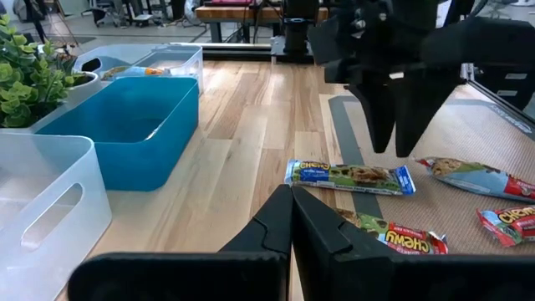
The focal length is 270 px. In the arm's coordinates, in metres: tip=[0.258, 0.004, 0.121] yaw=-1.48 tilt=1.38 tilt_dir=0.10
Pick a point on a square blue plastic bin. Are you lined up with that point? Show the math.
Square blue plastic bin: at (138, 118)
Going straight down, the gripper lands: below the picture
Offset right in the picture ~ -0.223 m
Offset up in the picture ~ 0.312 m
Picture right, in the arm's axes = (cos(yaw), sin(yaw)) = (cos(-1.48), sin(-1.48)) = (0.091, -0.996)
Picture up, in the arm's axes = (-sin(yaw), cos(yaw)) = (0.996, 0.091)
Move = offset right * picture right + offset up * picture up = -0.223 * (0.091, -0.996) + 0.312 * (0.996, 0.091) = (0.290, 0.251) m
Goal = tip + move = (0.258, 0.004) + (0.290, 0.251) = (0.548, 0.255) m
Distance to move = sqrt(0.290**2 + 0.251**2) = 0.384 m
Lined up (within 0.02 m)? 0.384 >= 0.02, so no
